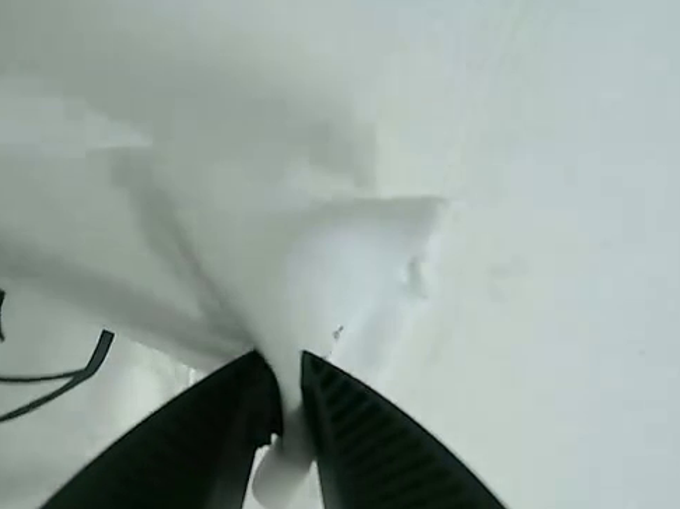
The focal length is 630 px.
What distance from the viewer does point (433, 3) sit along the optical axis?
0.756ft

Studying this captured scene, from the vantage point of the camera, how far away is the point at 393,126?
0.234 metres

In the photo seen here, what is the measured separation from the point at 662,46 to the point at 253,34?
5.96 inches

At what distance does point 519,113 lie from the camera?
0.784 feet

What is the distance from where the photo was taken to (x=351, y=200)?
22.7cm

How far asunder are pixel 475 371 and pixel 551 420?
39 mm

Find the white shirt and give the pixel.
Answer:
(281, 264)

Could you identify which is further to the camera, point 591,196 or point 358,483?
point 591,196

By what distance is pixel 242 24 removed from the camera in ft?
0.739

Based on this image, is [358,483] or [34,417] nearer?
[358,483]

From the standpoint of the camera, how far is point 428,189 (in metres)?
0.238

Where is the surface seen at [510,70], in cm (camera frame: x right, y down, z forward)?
(6.2, -6.7, 23.6)

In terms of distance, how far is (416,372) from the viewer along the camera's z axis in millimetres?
246

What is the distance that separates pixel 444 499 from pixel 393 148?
6.42 inches

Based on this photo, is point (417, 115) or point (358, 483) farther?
point (417, 115)

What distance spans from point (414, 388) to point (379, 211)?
0.234 ft

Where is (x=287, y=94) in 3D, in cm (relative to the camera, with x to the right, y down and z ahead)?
(-1.9, -5.8, 23.0)

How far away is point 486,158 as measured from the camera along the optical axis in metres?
0.240
